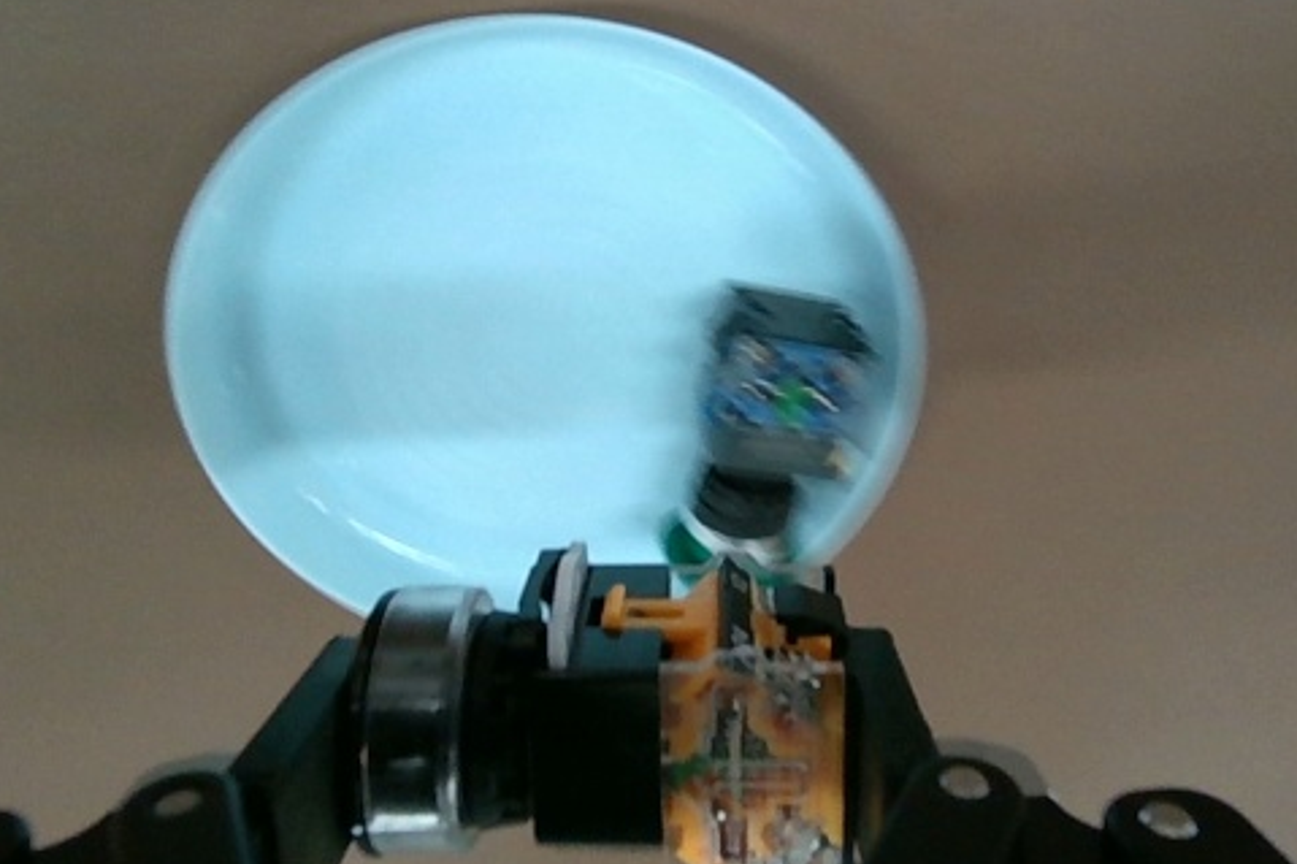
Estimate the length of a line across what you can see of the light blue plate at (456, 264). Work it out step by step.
Physical size ≈ 18.1 cm
Edges: (166, 348), (908, 257)
Size in pixels = √((908 - 166)² + (348 - 257)²) = 748 px
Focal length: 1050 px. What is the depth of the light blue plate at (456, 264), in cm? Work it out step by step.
Distance from the camera = focal length · physical size / size in pixels = 1050 · 18.1 / 748 = 25.4 cm
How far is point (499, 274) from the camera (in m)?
0.27
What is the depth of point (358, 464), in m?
0.29
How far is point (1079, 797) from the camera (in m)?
0.37
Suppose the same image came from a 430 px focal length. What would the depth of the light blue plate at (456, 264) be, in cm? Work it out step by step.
Distance from the camera = focal length · physical size / size in pixels = 430 · 18.1 / 748 = 10.4 cm
